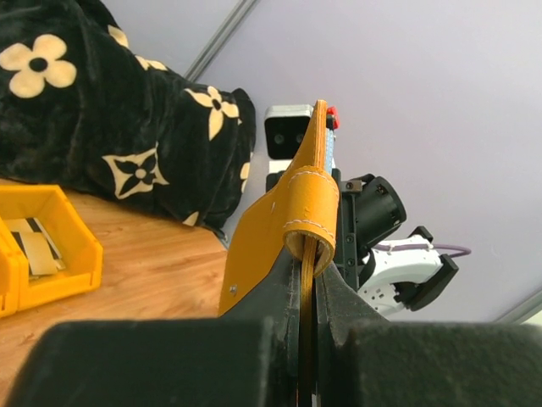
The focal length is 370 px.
Q: Depth comparison between point (142, 225) and point (290, 91): which is farther?
A: point (290, 91)
Q: Depth to point (370, 78), please. Measure in meters.
A: approx. 0.880 metres
Q: Can you estimate how far point (290, 91) is from point (304, 58), in meters?
A: approx. 0.089 metres
Q: Which one is closer up, point (304, 58) or point (135, 91)?
A: point (135, 91)
Q: Straight-line distance, point (142, 225) to point (370, 78), in meters?
A: approx. 0.635 metres
Q: From where this photo was taken, how far away is point (64, 205), in meters?
A: approx. 0.631 metres
